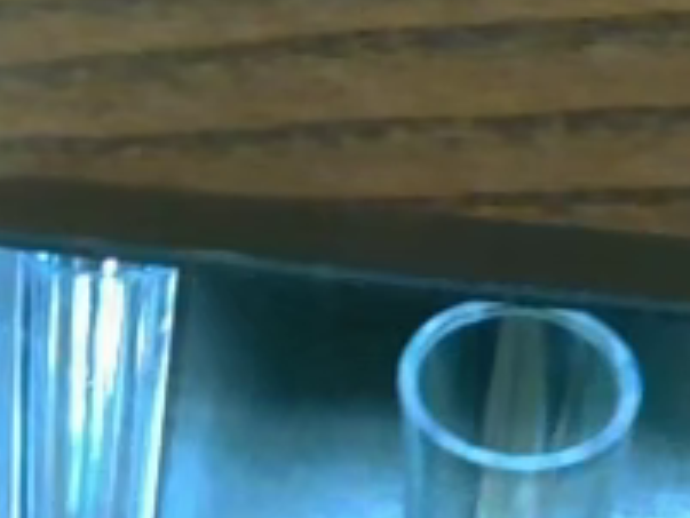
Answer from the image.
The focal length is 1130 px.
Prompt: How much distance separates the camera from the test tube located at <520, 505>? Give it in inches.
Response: The distance between the lens and the test tube located at <520, 505> is 5.1 inches.

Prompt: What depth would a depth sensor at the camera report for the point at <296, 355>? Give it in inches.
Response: The scene depth at the point at <296, 355> is 5.3 inches.

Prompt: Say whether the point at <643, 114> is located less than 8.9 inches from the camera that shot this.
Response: yes

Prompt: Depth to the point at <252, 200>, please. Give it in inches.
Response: The distance between the lens and the point at <252, 200> is 5.0 inches.

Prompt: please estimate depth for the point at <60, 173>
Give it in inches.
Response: The point at <60, 173> lies at roughly 5.3 inches from the camera.

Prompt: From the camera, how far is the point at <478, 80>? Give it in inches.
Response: The distance between the lens and the point at <478, 80> is 4.8 inches.

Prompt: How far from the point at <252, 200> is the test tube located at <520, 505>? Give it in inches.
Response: Straight-line distance, the test tube located at <520, 505> to the point at <252, 200>: 1.8 inches.

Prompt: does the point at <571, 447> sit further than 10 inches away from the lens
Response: no

